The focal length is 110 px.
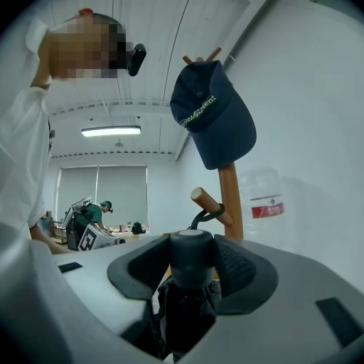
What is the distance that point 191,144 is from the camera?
2494mm

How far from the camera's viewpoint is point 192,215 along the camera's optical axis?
94.20 inches

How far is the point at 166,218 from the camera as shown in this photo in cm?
332.7

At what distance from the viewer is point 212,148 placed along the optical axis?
176 millimetres

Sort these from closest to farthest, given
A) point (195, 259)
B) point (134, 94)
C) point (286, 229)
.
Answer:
point (195, 259)
point (286, 229)
point (134, 94)

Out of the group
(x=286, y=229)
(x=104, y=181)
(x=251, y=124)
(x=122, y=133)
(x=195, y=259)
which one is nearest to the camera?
(x=195, y=259)

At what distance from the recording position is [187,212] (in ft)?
9.100

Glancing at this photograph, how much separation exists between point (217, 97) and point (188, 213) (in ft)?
8.843

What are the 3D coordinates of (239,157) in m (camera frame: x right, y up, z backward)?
(0.092, 0.039, -0.154)

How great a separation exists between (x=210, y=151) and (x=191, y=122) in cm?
6.2

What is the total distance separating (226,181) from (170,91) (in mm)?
2028

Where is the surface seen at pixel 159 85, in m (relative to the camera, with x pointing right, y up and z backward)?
(-0.385, 1.534, -1.366)

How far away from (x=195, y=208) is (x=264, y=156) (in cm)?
178.6

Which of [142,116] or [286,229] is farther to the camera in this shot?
[142,116]

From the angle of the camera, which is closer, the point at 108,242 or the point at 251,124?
the point at 251,124

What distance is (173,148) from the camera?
11.352ft

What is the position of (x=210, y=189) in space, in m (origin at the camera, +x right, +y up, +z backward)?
(0.436, -0.114, -1.584)

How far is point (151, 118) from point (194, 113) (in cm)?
239.4

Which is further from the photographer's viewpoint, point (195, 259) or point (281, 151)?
point (281, 151)

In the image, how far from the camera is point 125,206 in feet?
10.860

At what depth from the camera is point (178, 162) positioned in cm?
378.9

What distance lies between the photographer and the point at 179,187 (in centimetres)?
359.8

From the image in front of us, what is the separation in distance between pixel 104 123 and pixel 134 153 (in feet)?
5.489
